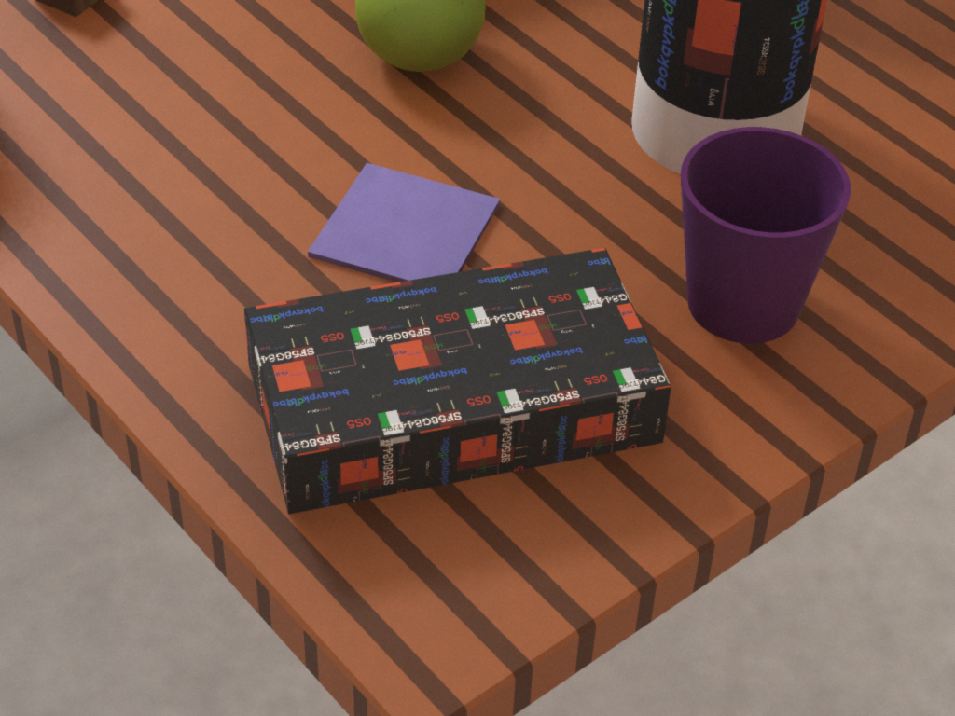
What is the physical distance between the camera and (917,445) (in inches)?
81.77

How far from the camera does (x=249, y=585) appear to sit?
788 mm

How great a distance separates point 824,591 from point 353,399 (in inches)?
48.37

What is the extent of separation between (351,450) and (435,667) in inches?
3.80

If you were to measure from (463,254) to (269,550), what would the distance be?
19.6 cm

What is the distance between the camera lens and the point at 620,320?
832 mm

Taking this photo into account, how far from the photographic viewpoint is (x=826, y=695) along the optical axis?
1843mm

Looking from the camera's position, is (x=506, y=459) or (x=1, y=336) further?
(x=1, y=336)

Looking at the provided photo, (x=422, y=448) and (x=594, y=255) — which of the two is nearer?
(x=422, y=448)

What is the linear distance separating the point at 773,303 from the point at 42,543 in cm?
125.8

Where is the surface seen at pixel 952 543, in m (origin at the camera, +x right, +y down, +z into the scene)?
(0.497, 0.195, 1.981)

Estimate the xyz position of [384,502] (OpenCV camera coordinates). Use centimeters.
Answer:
(-3.9, 6.2, 80.4)

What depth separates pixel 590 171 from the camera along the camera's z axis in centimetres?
96.0

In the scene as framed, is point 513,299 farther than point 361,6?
No

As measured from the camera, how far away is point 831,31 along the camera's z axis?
1.050 meters

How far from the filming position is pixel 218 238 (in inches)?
36.12

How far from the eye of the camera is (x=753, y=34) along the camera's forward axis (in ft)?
2.925
